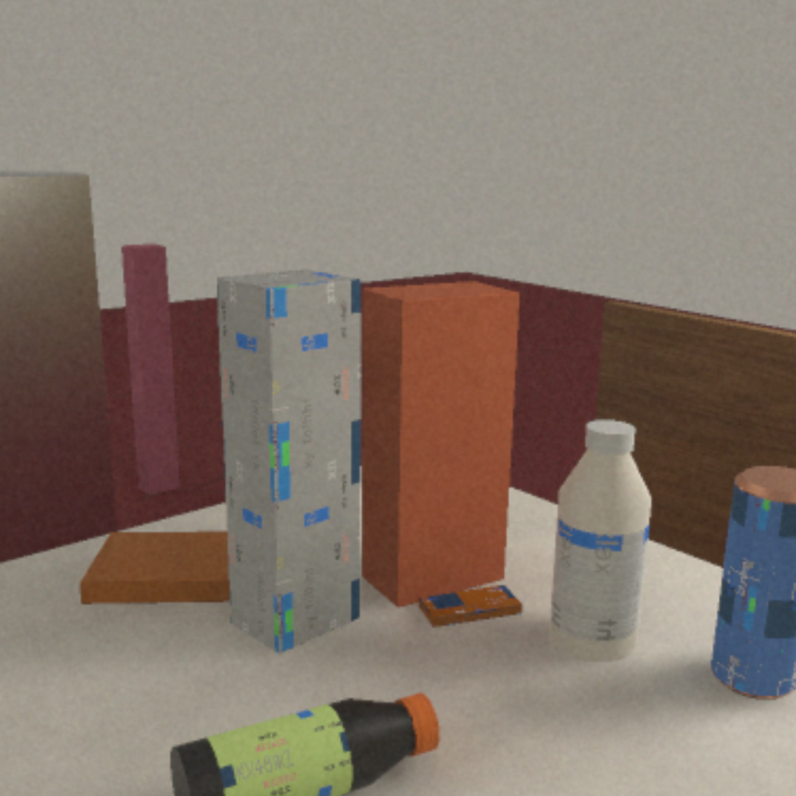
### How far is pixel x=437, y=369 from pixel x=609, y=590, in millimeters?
182

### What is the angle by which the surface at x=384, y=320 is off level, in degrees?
90

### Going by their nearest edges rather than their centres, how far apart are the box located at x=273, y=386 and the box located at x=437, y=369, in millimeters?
30

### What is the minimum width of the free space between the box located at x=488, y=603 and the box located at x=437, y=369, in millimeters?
5

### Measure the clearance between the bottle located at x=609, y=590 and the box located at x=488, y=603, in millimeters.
26

